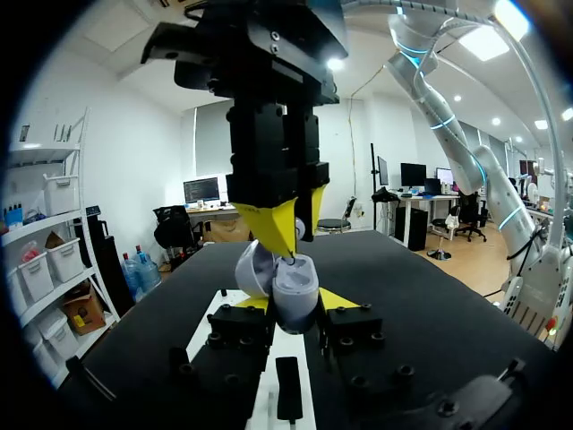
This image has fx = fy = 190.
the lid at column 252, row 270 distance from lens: 95 mm.
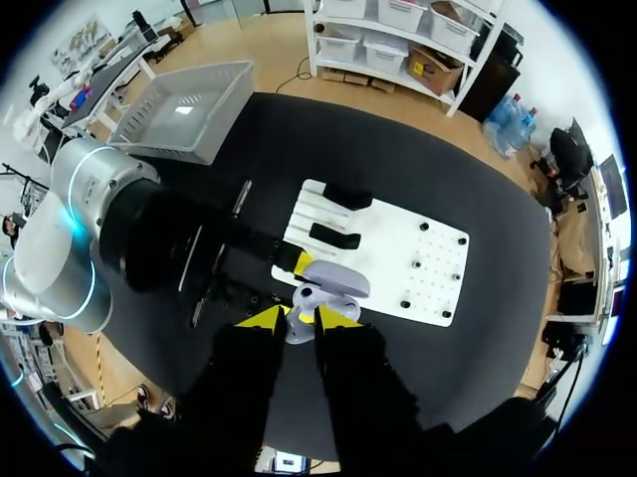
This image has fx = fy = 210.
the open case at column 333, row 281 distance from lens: 133 mm.
